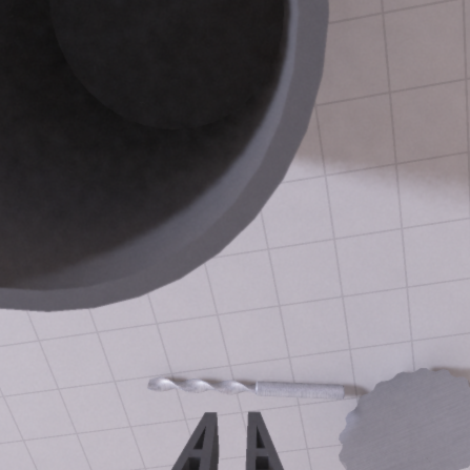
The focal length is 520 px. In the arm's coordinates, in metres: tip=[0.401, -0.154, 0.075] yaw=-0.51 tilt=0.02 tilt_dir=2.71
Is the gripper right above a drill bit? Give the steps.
Drill bit: pixel (253, 388)
Going straight down, the gripper lands at: (240, 362)
Offset right in the picture: about 0.004 m
Offset up in the picture: about -0.008 m
Picture right, in the arm's axes = (cos(yaw), sin(yaw)) = (cos(-0.51), sin(-0.51)) = (0.873, -0.488)
Picture up, in the arm's axes = (-sin(yaw), cos(yaw)) = (0.488, 0.873)
Move = offset right * picture right + offset up * picture up = 0.004 * (0.873, -0.488) + (-0.008) * (0.488, 0.873) = (0.000, -0.009) m
Target = tip + move = (0.401, -0.154) + (0.000, -0.009) = (0.401, -0.163) m
Distance to move = sqrt(0.000^2 + (-0.009)^2) = 0.009 m
Lined up (within 0.02 m)? 0.009 < 0.02, so yes
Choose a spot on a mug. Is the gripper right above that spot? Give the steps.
Mug: pixel (131, 100)
Going straight down, the gripper lands at: (240, 362)
Offset right in the picture: about -0.027 m
Offset up in the picture: about 0.091 m
Picture right, in the arm's axes = (cos(yaw), sin(yaw)) = (cos(-0.51), sin(-0.51)) = (0.873, -0.488)
Picture up, in the arm's axes = (-sin(yaw), cos(yaw)) = (0.488, 0.873)
Move = offset right * picture right + offset up * picture up = -0.027 * (0.873, -0.488) + 0.091 * (0.488, 0.873) = (0.021, 0.093) m
Target = tip + move = (0.401, -0.154) + (0.021, 0.093) = (0.422, -0.061) m
Distance to move = sqrt(0.021^2 + 0.093^2) = 0.095 m
Lined up (within 0.02 m)? 0.095 >= 0.02, so no
